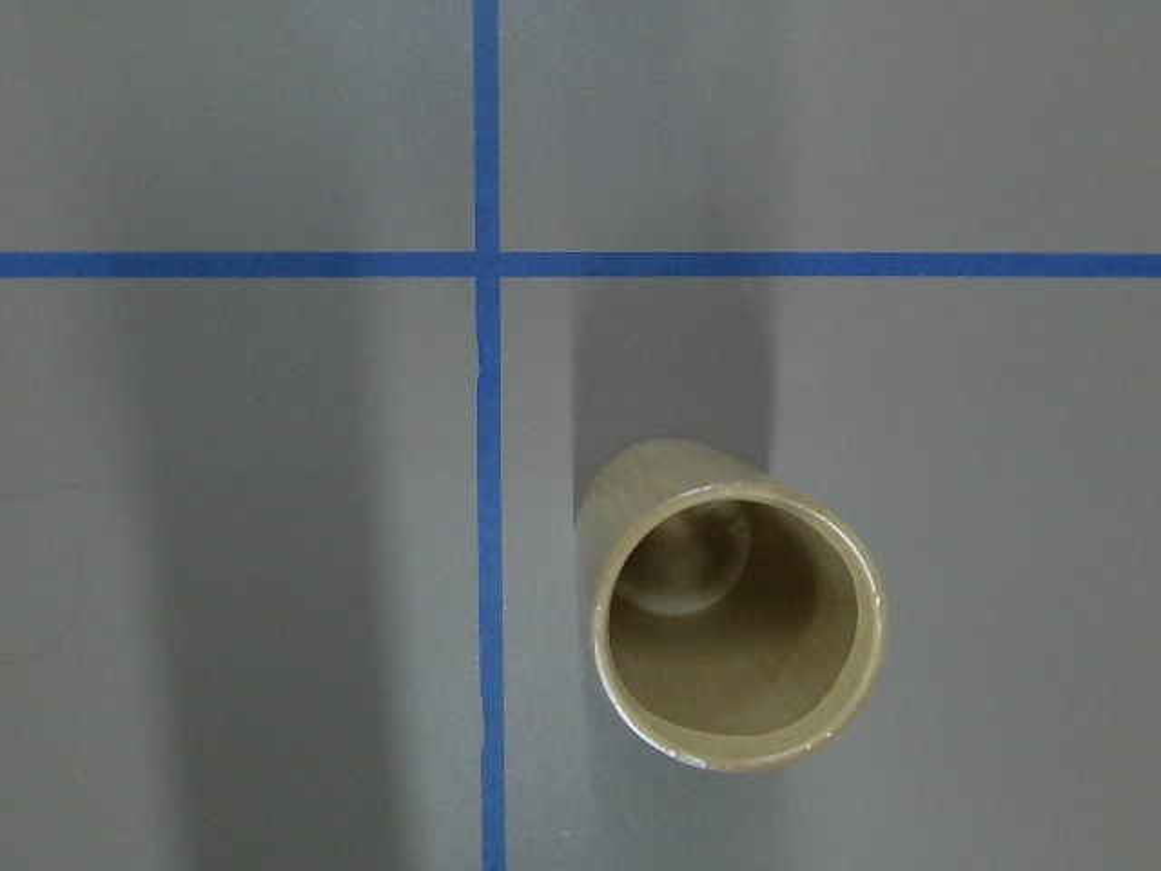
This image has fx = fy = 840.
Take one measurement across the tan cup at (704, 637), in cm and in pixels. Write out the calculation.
Real span ≈ 8.0 cm
Opposite edges: (651, 744), (780, 487)
Span in pixels = √((780 − 651)² + (744 − 487)²) = 288 px
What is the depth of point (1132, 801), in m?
0.37
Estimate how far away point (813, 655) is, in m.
0.26
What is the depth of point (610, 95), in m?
0.33
